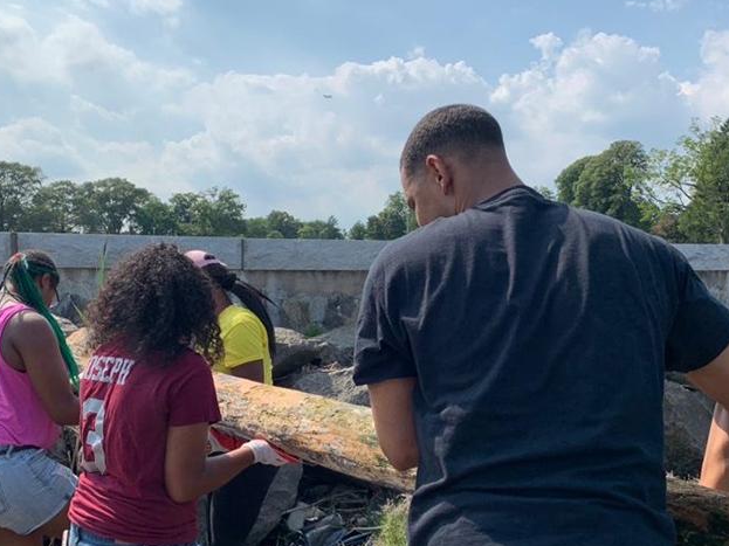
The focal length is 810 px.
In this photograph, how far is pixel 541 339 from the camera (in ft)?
4.57

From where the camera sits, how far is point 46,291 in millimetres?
3164

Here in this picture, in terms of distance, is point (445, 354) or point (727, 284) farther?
point (727, 284)

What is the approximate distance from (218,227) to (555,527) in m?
46.6

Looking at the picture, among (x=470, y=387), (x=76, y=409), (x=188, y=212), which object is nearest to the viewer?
(x=470, y=387)

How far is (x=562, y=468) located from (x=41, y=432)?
2.20 meters

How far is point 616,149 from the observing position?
43003 millimetres

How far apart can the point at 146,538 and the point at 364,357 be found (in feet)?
3.56

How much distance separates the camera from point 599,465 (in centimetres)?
136

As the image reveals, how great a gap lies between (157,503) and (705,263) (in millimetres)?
9196

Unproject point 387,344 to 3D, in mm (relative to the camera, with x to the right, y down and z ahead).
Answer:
(44, 135, 1527)

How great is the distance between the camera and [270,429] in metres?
2.82

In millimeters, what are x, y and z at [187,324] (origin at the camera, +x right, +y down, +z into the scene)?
(-523, 152, 2372)

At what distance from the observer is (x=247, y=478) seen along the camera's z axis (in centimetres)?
309

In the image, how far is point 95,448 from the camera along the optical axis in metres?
2.28

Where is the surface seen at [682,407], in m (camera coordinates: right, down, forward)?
(2.42, 1.02, 6.18)

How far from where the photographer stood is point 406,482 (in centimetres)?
245

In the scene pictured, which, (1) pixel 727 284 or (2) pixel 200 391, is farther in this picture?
(1) pixel 727 284

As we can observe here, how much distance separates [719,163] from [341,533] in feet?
84.2

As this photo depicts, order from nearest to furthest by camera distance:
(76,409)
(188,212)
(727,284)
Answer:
(76,409), (727,284), (188,212)

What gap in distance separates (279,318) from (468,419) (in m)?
6.13

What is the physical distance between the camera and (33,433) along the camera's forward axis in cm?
291

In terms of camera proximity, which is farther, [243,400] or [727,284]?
[727,284]
